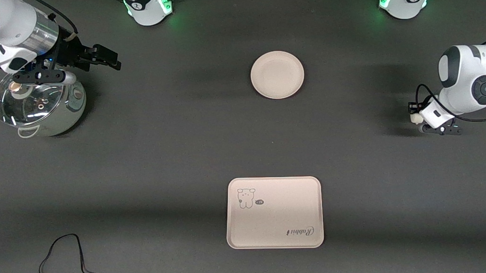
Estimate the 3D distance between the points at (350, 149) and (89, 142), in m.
0.927
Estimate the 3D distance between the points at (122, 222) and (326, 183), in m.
0.678
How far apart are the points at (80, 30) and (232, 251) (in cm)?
106.9
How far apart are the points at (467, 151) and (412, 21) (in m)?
0.535
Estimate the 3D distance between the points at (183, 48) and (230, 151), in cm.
46.6
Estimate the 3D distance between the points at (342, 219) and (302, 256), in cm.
16.9
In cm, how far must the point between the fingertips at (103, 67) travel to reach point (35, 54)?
18.9
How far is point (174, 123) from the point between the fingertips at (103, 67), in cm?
38.7
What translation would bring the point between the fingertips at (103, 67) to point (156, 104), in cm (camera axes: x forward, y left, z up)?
37.9, 0.5, -8.2
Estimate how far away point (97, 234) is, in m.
0.991
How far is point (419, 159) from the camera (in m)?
1.030
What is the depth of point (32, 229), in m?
1.007
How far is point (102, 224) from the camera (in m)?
1.003
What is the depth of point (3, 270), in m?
0.974
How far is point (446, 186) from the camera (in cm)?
99.6
